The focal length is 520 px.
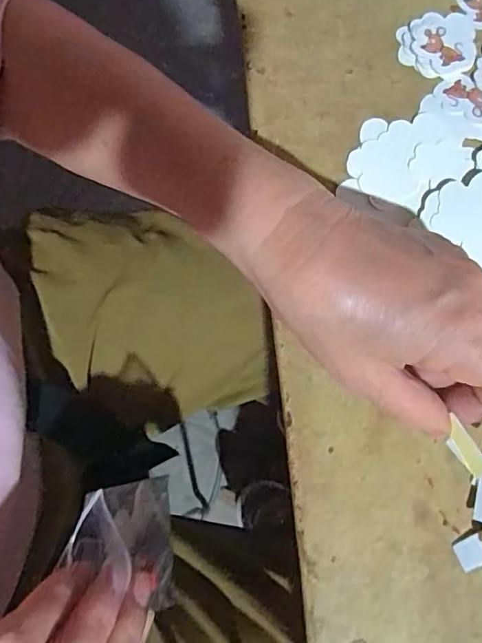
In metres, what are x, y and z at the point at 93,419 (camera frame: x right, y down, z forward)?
(-0.110, 0.068, 0.456)

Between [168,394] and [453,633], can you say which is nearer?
[453,633]

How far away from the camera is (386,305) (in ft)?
0.618

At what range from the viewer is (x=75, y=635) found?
0.791 ft

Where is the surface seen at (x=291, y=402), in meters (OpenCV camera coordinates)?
(0.028, 0.034, 0.259)

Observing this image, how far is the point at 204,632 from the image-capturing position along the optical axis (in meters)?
0.354

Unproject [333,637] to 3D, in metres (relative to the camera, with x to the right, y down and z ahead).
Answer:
(0.042, 0.124, 0.237)

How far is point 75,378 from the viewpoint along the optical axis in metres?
0.402

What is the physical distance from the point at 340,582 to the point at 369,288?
5.16 inches

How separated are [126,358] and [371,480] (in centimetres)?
21.2

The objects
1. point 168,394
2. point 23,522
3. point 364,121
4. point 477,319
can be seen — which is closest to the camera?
point 477,319

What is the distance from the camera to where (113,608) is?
25.4 centimetres

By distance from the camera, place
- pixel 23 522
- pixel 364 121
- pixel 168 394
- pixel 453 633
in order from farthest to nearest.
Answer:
1. pixel 168 394
2. pixel 23 522
3. pixel 364 121
4. pixel 453 633

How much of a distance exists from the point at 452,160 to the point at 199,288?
7.54 inches

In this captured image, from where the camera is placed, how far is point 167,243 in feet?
1.300

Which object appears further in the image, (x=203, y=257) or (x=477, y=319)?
(x=203, y=257)

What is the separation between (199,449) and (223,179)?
83.1 centimetres

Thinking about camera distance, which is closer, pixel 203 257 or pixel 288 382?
pixel 288 382

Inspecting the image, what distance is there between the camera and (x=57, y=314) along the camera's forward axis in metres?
0.399

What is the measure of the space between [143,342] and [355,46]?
0.251 meters

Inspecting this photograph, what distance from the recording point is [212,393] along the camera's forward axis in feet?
1.413

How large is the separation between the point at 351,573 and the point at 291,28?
1.003ft

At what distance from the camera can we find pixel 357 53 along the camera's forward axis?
0.299 metres
